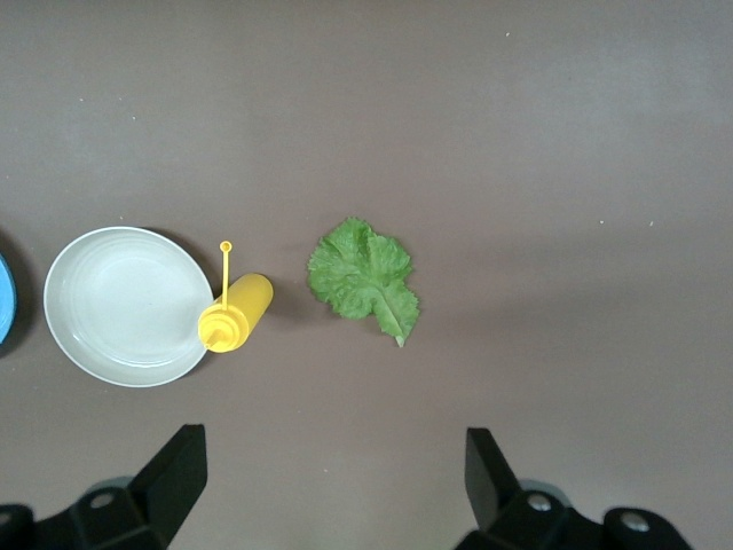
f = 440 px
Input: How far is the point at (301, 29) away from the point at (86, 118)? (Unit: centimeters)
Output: Around 26.2 centimeters.
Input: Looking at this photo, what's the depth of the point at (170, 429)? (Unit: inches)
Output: Around 22.9 inches.
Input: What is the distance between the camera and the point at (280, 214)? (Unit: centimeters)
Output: Around 52.7 centimeters.
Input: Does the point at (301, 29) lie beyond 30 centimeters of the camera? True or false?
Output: True.
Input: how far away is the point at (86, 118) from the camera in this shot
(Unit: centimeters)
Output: Around 49.4 centimeters.
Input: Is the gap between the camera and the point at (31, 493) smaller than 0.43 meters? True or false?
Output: False.
